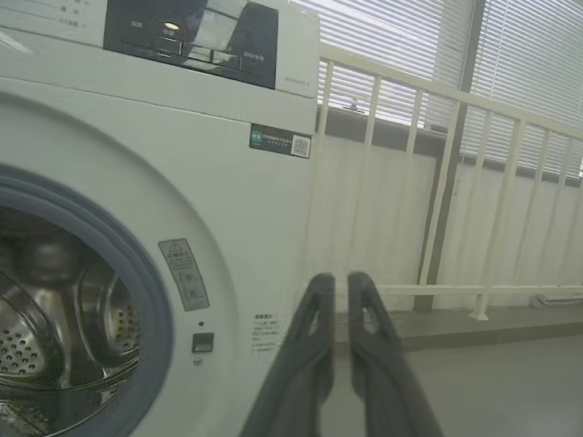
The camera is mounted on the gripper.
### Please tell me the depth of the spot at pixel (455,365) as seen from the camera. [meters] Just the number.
1.42

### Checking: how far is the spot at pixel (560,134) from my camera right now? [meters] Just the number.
1.81

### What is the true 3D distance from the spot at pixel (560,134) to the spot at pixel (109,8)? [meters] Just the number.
2.11

